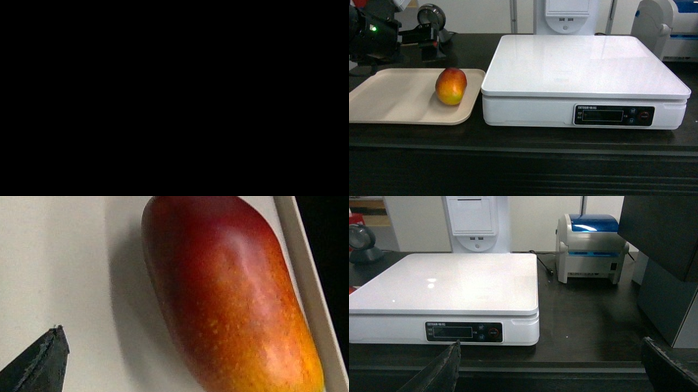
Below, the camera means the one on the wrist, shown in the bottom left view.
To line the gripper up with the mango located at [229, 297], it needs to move 0.007 meters right.
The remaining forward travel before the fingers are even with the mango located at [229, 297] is 0.044 meters.
